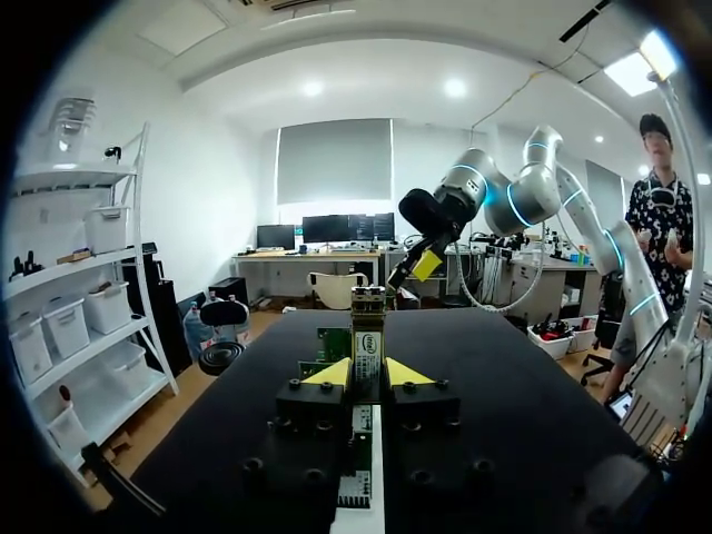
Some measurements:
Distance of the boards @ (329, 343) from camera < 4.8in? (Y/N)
N
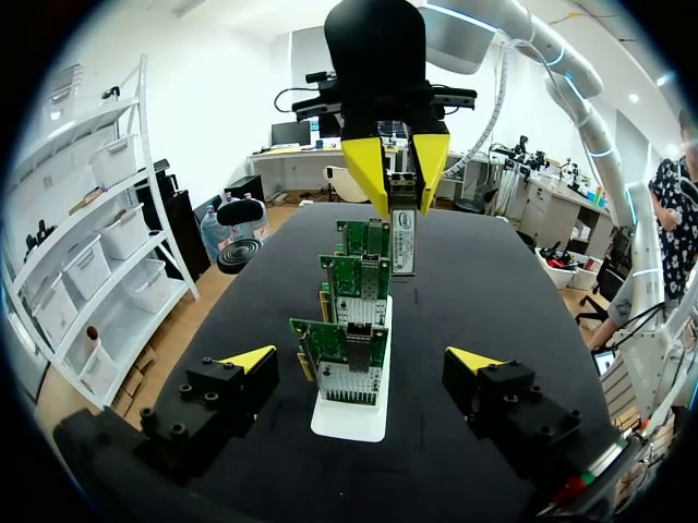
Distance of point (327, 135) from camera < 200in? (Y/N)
Y
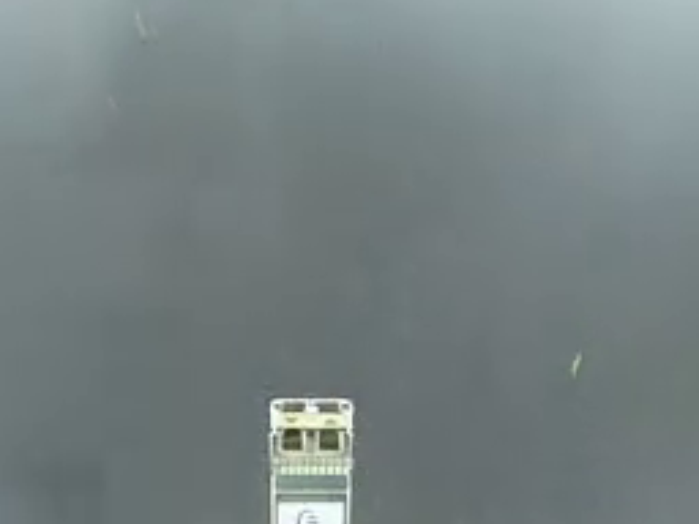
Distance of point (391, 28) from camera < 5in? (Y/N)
N
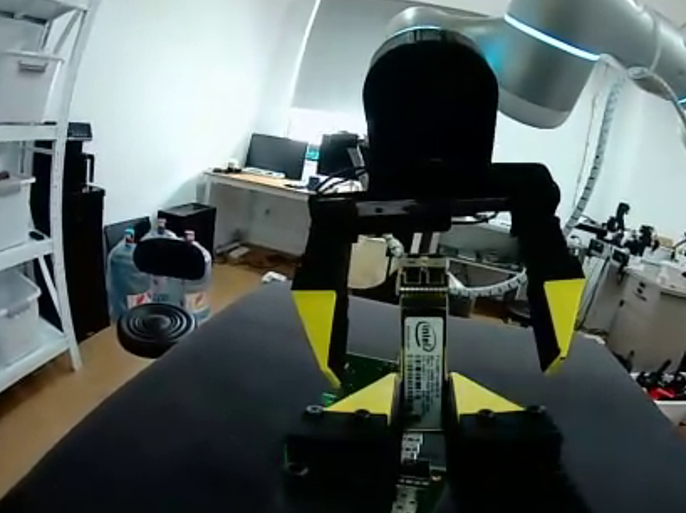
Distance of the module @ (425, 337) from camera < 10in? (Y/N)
Y
